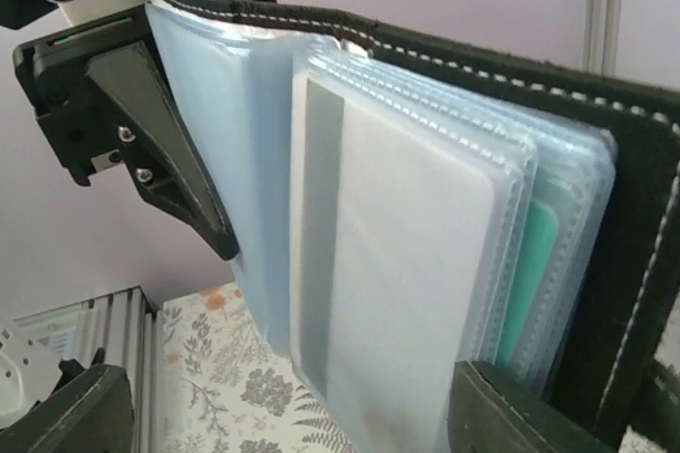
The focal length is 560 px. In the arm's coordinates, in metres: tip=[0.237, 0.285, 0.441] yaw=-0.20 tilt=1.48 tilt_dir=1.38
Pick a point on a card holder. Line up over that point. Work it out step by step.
Card holder: pixel (666, 125)
Spot straight below the gripper: below the image
Offset right in the image ≈ 0.054 m
Offset up in the image ≈ 0.000 m
Image right, in the arm's axes = (cos(yaw), sin(yaw)) = (cos(-0.20), sin(-0.20)) = (0.980, -0.199)
Image up, in the arm's axes = (-sin(yaw), cos(yaw)) = (0.199, 0.980)
Move = offset right * image right + offset up * image up = 0.054 * (0.980, -0.199) + 0.000 * (0.199, 0.980) = (0.053, -0.011) m
Goal = tip + move = (0.237, 0.285) + (0.053, -0.011) = (0.290, 0.274) m
Distance to move = sqrt(0.053^2 + (-0.011)^2) = 0.054 m
Lined up already (within 0.02 m)? 0.054 >= 0.02, so no
